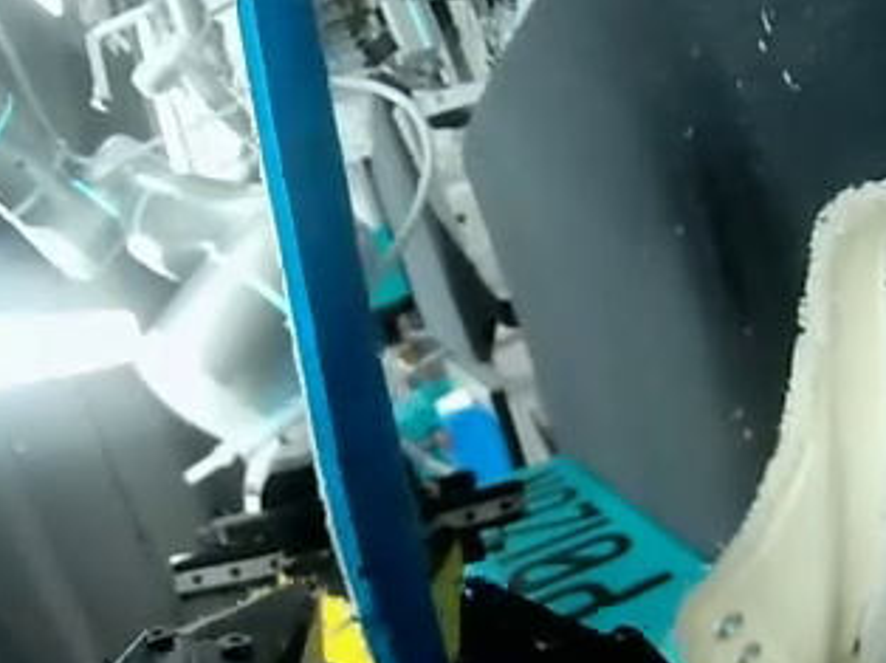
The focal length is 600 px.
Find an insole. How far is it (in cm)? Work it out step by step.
Location: (320, 249)
Edges: (326, 511), (411, 490)
Size in the image = √((411 - 326)² + (511 - 490)²) = 88 px
Physical size ≈ 1.3 cm
Depth = focal length · physical size / size in the image = 600 · 1.3 / 88 = 8.9 cm
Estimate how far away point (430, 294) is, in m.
1.72
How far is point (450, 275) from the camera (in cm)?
128.2
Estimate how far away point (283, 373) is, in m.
0.37
